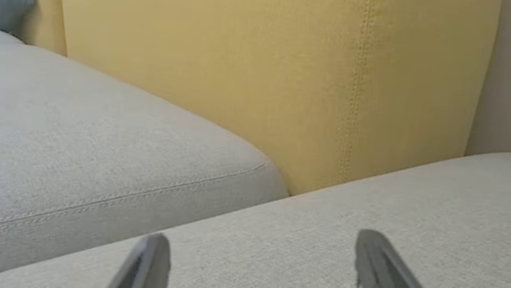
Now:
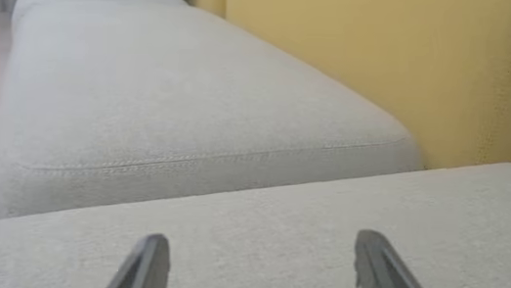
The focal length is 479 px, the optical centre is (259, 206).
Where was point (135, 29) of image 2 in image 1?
out of view
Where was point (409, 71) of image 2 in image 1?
[259, 92]
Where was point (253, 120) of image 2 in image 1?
[86, 165]
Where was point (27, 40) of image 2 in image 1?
out of view
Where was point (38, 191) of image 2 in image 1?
out of view
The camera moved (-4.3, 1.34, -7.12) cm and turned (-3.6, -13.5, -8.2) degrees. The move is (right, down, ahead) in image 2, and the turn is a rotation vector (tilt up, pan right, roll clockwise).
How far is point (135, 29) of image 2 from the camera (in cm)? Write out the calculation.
In image 1: out of view, so can't triangulate
Estimated depth ≈ 97.9 cm
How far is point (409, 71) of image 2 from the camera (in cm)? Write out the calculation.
In image 1: (259, 92)
Lens distortion: small
Without the rotation = (259, 92) rotated by (3.6, 13.5, 8.2) degrees = (394, 65)
Disparity in x = 394 - 409 = -15 px
Pixels from centre = 394 - 259 = 135 px
Depth = (focal length * move right - pixels from centre * move ahead) / disparity = (479 * (-4.3) - 135 * (-7.12)) / (-15) = (-2059.7 - (-961.2)) / (-15) = -1098.5 / (-15) = 73.2 cm
